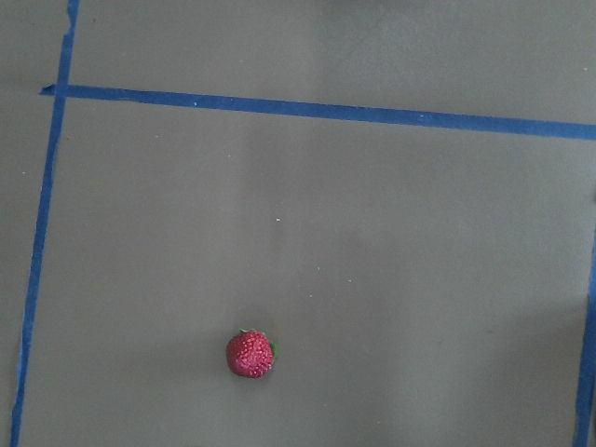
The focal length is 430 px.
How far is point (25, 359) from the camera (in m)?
0.337
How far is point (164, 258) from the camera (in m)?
0.323
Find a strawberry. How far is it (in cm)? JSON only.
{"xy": [249, 349], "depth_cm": 28.5}
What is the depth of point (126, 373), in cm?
32.4
